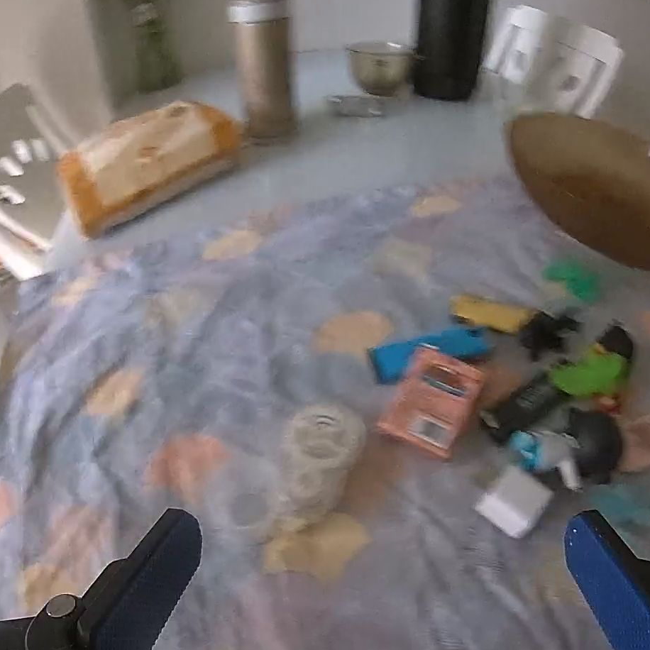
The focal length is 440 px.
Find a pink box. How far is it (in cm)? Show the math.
Location: (431, 403)
Edge pixels: (412, 445), (455, 358)
Size in pixels = sqrt((455 - 412)**2 + (445 - 358)**2) = 97 px
Real size ~ 5.7 cm
Depth = focal length * real size / size in pixels = 440 * 5.7 / 97 = 25.9 cm
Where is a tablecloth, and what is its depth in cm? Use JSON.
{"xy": [116, 311], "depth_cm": 30.2}
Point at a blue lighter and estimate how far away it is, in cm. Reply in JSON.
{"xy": [428, 350], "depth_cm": 25.5}
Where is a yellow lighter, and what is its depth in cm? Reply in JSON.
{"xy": [488, 314], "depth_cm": 30.0}
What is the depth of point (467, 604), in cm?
20.1
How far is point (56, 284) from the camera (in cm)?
32.0
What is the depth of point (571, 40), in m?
0.61
